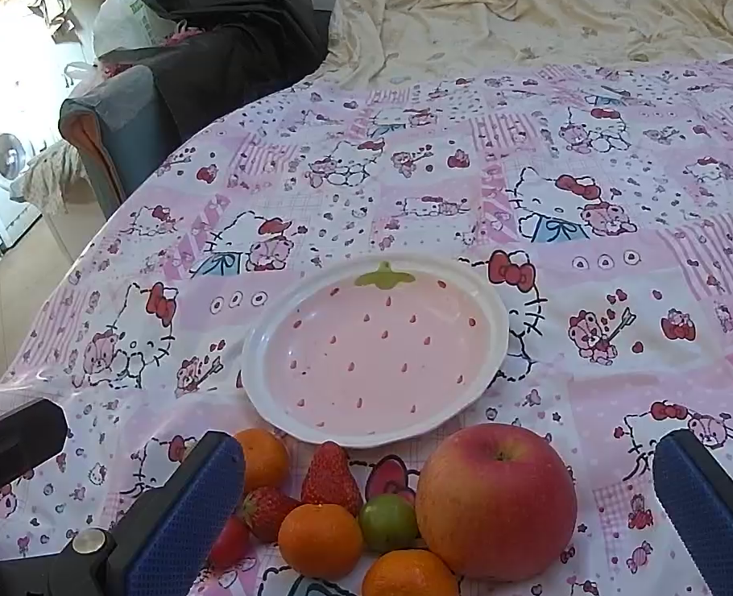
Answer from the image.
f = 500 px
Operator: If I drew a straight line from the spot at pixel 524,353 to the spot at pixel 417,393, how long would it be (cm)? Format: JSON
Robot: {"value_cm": 8.2}
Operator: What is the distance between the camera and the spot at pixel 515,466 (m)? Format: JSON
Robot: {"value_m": 0.213}
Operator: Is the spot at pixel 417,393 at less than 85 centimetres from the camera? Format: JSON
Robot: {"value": true}
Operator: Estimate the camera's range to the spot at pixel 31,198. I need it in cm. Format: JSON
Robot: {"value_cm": 85.7}
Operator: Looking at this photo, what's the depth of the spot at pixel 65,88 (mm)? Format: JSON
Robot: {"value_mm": 2672}
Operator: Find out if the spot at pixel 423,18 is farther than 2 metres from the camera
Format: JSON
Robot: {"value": false}
